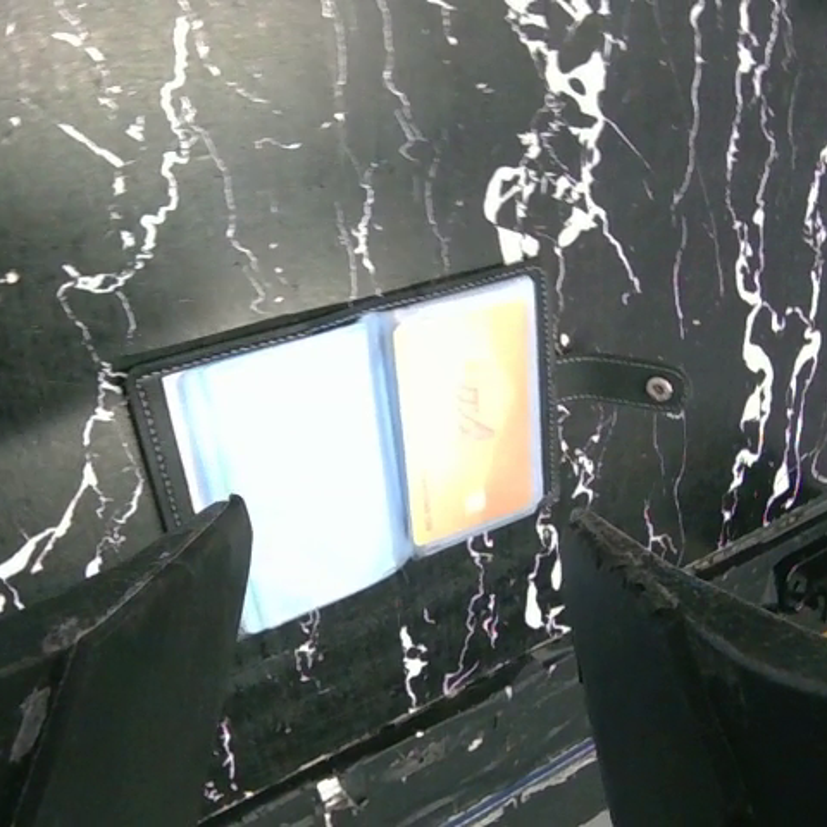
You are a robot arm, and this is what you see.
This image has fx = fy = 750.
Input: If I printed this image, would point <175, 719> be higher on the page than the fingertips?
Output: No
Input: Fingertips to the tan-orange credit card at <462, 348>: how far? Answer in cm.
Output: 12.4 cm
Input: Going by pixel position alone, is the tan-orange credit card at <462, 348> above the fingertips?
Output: Yes
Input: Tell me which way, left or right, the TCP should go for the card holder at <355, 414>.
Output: Left
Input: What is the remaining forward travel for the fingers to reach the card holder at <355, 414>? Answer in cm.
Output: 7.9 cm
